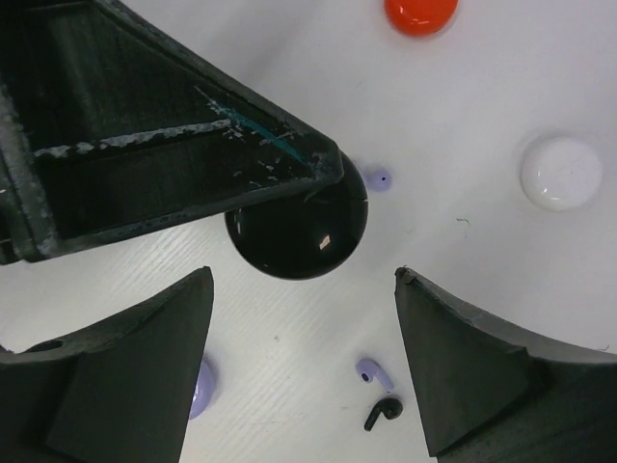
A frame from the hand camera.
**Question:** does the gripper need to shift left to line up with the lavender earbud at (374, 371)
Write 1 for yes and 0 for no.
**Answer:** 0

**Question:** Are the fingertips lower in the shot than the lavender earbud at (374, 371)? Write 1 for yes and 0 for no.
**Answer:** 0.

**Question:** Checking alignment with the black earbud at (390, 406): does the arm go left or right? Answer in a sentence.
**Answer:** That's right.

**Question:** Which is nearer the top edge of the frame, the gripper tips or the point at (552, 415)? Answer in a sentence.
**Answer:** The gripper tips are nearer the top of the frame than the point at (552, 415).

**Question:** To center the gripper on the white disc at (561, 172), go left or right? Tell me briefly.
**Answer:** The white disc at (561, 172)? right.

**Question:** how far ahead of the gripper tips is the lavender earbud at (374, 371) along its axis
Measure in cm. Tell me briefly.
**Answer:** Looks like 1.0 cm.

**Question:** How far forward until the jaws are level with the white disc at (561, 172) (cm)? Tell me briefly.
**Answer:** Roughly 10.5 cm ahead of the tips.

